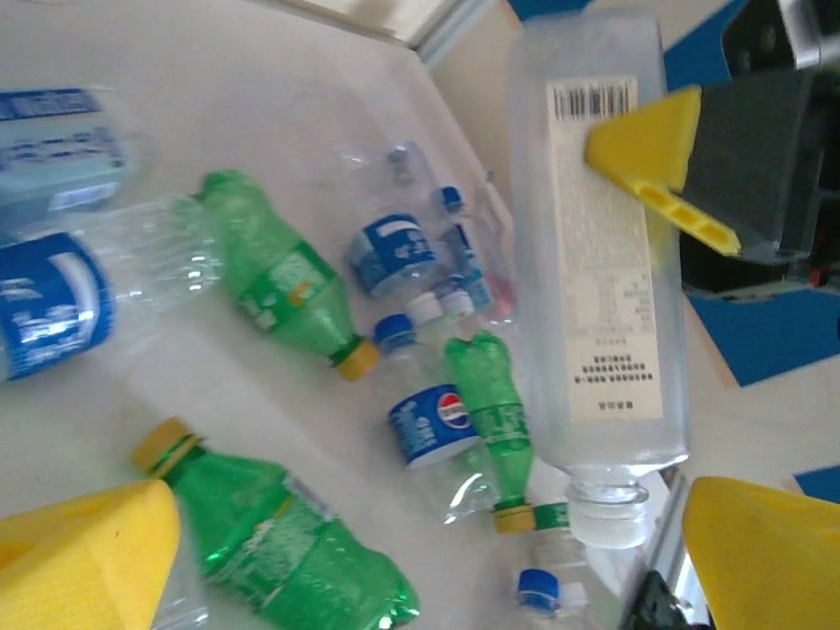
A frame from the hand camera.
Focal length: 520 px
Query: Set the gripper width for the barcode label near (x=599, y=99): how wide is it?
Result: The barcode label near (x=599, y=99) measures 14 millimetres across.
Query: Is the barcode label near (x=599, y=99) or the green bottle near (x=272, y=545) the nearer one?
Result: From the camera's viewpoint, the closer of the barcode label near (x=599, y=99) and the green bottle near (x=272, y=545) is the barcode label.
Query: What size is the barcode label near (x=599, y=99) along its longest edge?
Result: Measured end to end, the barcode label near (x=599, y=99) is approximately 29 millimetres.
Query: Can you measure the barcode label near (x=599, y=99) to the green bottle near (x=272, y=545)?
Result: From the barcode label near (x=599, y=99) to the green bottle near (x=272, y=545) it is 238 millimetres.
